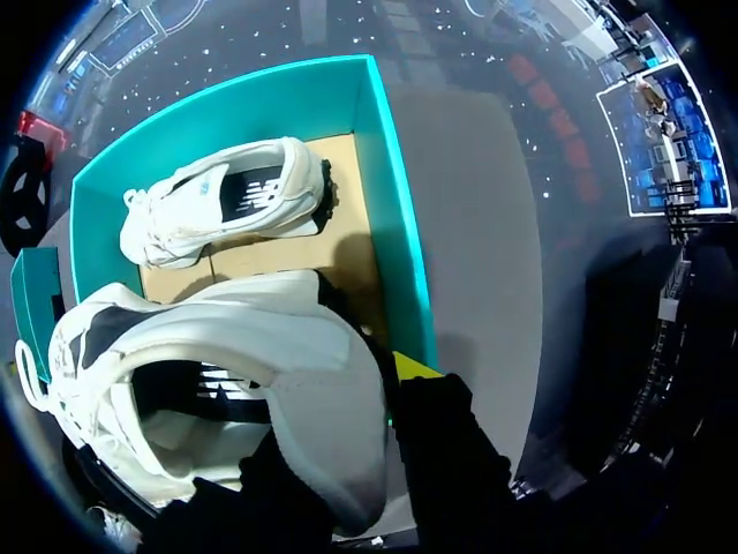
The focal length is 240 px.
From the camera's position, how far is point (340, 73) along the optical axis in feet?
0.519

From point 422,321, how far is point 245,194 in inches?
8.37

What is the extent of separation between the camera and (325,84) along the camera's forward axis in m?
0.171

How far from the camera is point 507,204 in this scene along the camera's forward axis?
33.1 cm

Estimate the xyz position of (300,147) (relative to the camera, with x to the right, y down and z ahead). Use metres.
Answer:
(-0.054, -0.086, 0.158)

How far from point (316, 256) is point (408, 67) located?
0.328 metres

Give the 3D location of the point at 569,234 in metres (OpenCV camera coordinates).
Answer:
(0.377, -0.059, 0.361)

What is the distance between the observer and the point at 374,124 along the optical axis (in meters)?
0.175

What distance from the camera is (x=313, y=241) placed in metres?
0.281

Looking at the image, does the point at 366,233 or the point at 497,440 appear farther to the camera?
the point at 497,440

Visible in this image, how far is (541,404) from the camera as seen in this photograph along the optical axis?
382mm

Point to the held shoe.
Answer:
[218, 392]

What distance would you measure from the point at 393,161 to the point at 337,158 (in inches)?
5.76

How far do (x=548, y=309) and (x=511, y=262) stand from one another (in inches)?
5.51

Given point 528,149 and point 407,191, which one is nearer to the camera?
point 407,191

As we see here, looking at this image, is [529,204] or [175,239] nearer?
[175,239]

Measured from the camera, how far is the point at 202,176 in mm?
172

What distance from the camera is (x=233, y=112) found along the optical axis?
166 millimetres
